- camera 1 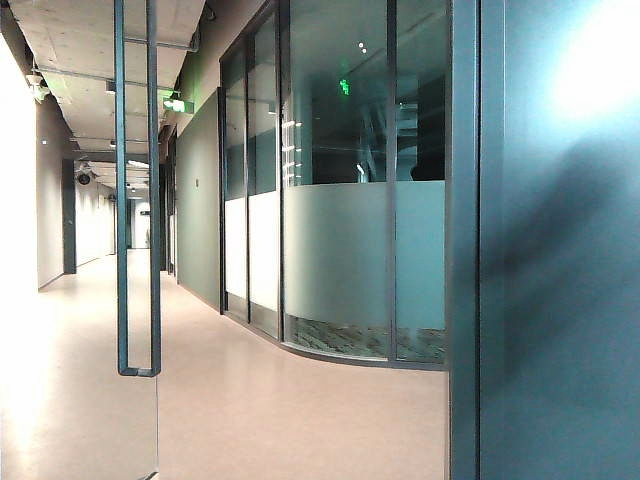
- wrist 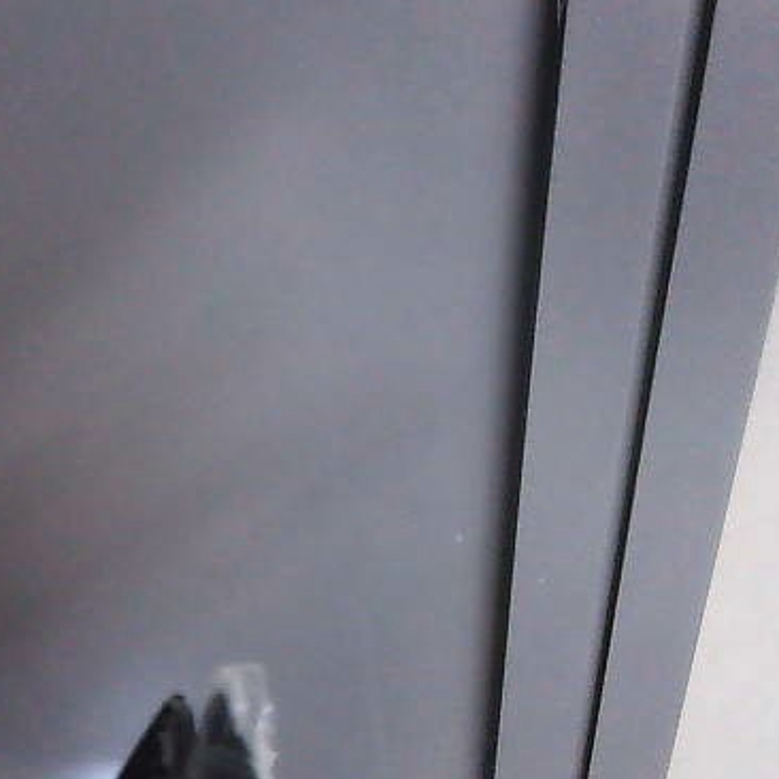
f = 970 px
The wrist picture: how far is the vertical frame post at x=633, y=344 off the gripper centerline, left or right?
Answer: Right by 3.8 in.
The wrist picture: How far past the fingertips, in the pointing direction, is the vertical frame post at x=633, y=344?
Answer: 6.2 in.
